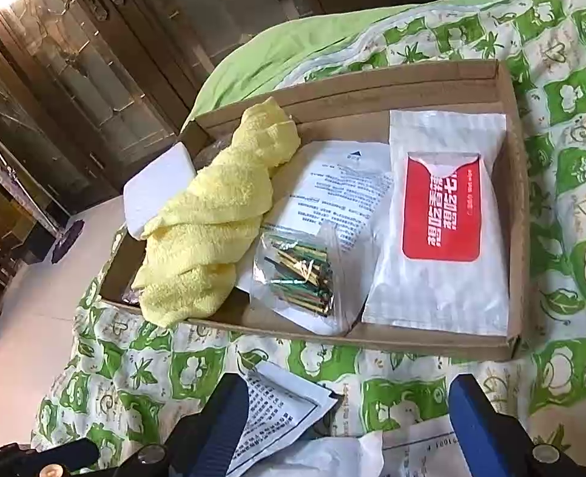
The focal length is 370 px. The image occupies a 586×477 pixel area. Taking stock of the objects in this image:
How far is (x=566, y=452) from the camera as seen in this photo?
0.305 feet

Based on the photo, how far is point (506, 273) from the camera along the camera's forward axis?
15.7cm

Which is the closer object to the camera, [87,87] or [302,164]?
[302,164]

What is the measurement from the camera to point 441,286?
16.8 cm

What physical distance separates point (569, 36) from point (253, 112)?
22.9cm

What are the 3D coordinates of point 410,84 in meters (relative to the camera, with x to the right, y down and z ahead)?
(0.086, -0.121, 0.262)

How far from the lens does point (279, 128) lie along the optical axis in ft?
0.833

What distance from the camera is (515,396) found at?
0.130m

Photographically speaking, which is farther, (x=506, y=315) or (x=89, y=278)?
(x=89, y=278)

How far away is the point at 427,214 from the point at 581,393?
112 mm

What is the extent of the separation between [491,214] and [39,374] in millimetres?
1828

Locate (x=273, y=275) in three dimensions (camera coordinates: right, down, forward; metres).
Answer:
(-0.011, 0.020, 0.204)

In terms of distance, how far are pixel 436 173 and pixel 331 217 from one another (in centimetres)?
6.8

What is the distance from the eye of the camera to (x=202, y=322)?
0.715 ft

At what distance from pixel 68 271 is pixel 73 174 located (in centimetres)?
57.6

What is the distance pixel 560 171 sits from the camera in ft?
0.556

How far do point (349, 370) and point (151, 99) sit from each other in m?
1.473

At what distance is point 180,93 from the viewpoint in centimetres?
131.6

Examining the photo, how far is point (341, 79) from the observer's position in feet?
0.931

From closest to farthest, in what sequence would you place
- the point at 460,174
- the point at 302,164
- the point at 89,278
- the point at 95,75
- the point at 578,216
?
the point at 578,216
the point at 460,174
the point at 302,164
the point at 95,75
the point at 89,278

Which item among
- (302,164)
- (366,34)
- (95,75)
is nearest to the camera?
(302,164)

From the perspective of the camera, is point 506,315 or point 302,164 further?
point 302,164

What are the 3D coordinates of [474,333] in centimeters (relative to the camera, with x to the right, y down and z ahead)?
(8.4, 4.3, 15.6)
